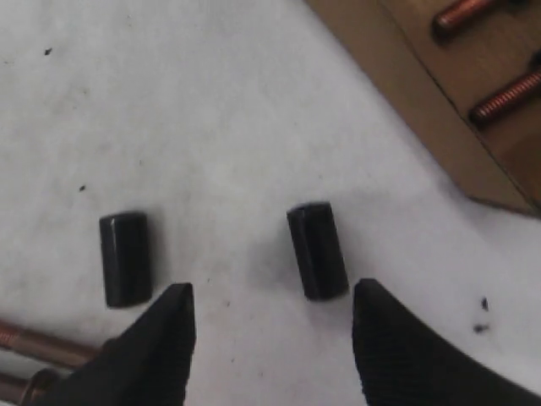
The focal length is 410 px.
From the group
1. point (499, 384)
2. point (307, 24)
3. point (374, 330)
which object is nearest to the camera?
point (499, 384)

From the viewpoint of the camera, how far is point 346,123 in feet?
0.501

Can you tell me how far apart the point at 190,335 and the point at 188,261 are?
4.9 centimetres

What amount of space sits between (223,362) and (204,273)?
0.118 ft

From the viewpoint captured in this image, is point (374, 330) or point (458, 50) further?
point (458, 50)

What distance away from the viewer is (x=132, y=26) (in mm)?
150

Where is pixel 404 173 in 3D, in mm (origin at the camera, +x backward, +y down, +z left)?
(-153, -4, -49)

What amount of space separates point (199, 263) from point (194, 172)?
0.035 m

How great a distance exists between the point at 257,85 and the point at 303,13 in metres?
0.030

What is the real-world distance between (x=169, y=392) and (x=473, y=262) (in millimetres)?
117

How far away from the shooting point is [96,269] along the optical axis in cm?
16.0

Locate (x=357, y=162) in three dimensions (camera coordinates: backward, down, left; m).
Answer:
(-0.153, -0.008, -0.031)

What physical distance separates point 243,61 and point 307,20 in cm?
2.7

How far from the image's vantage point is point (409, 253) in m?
0.155

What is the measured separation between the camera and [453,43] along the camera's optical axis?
0.156 meters

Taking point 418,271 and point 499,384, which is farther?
point 418,271

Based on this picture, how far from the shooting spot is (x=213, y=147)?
0.501 ft

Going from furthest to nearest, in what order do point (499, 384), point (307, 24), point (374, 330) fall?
point (307, 24)
point (374, 330)
point (499, 384)

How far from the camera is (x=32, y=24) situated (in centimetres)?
15.0

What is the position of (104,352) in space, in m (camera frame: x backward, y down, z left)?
(-0.081, 0.032, 0.033)

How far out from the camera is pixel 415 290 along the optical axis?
0.156 m

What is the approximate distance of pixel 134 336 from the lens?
8.6cm
